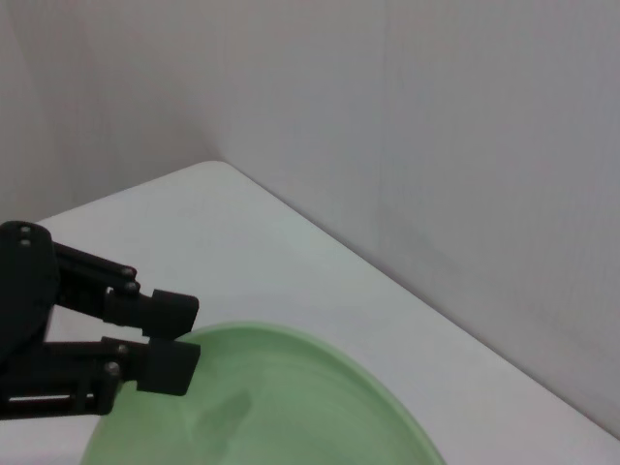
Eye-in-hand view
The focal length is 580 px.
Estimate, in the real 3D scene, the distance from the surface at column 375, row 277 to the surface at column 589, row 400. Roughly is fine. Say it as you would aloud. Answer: twenty centimetres
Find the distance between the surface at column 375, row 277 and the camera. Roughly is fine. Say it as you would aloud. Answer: fifty-five centimetres
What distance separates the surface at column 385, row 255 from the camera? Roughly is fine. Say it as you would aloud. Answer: fifty-four centimetres
